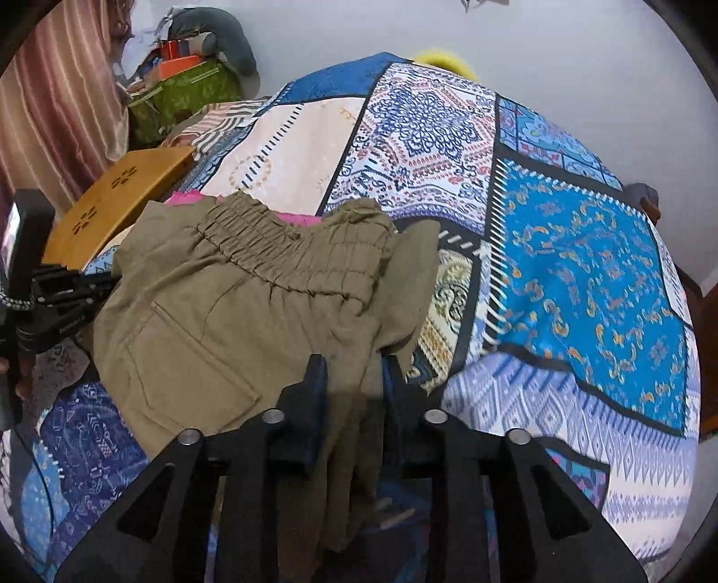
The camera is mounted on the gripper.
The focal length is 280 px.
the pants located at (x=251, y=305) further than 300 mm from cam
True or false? False.
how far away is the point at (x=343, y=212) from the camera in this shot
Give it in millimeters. 180 mm.
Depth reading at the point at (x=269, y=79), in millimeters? 1052 mm.
